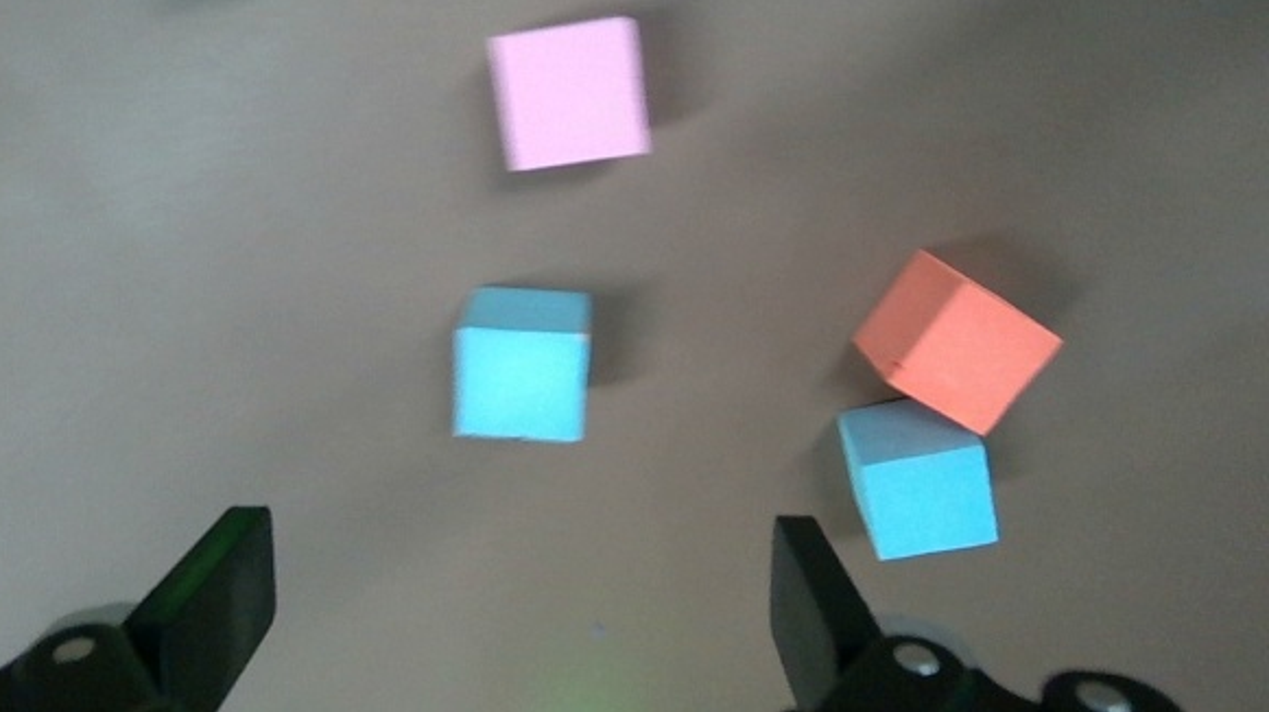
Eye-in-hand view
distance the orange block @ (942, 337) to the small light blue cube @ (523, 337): 20.3cm
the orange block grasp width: 7.9cm
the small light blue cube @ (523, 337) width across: 6.5cm
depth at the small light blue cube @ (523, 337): 41.1cm
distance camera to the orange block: 40.8cm
